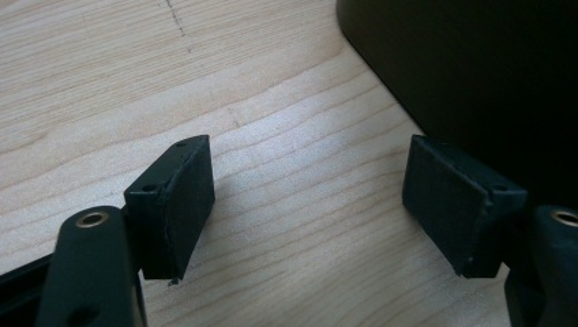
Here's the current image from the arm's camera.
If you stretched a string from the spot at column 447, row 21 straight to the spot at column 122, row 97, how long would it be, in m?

0.122

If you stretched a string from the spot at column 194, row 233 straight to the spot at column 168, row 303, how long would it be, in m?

0.028

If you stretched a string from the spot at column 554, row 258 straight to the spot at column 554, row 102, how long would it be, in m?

0.038

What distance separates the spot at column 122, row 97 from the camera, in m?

0.123

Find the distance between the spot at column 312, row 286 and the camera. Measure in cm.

9.3

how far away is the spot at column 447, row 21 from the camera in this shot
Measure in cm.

8.5

